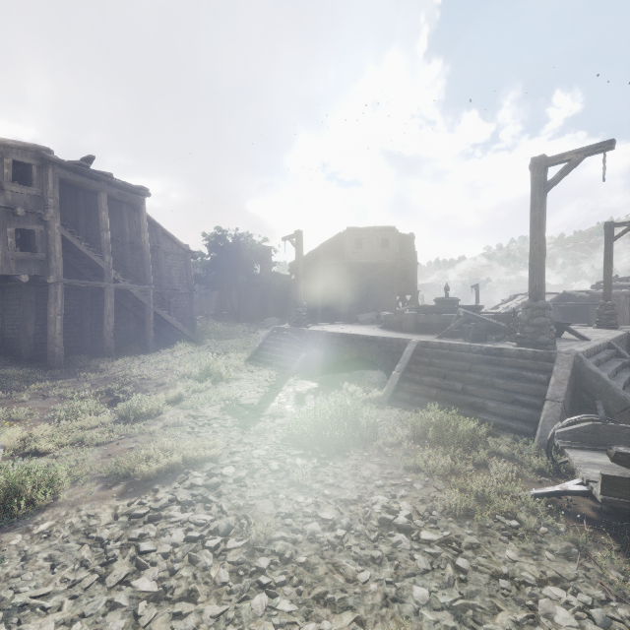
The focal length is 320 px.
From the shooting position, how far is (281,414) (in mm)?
7738

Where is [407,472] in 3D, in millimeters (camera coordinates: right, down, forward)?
(1485, 2533, 5082)

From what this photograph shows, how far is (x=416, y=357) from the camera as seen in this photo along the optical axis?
9102 mm

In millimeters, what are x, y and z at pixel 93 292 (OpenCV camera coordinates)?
(-12486, -1246, 17719)

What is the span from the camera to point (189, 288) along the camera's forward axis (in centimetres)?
2378

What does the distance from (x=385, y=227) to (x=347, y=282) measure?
602 cm

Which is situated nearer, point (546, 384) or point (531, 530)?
point (531, 530)

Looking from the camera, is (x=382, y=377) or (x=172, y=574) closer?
(x=172, y=574)

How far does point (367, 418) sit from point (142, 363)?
11351mm

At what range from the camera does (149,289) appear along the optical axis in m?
18.4

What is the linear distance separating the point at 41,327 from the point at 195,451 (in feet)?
50.5

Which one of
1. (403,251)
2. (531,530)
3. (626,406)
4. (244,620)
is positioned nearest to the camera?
(244,620)

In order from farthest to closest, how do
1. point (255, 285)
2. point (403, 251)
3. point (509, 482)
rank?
point (255, 285) > point (403, 251) > point (509, 482)

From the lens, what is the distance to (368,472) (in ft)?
16.7

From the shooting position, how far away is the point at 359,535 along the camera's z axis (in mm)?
3676

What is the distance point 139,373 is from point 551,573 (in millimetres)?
13037

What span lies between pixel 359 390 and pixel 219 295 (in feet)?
130

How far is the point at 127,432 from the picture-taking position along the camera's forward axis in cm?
667

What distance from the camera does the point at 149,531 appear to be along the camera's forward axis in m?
3.74

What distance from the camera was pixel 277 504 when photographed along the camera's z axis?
4.28 meters

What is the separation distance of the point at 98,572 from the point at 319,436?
375cm

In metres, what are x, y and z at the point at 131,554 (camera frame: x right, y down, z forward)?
(-1.97, 2.58, 3.39)
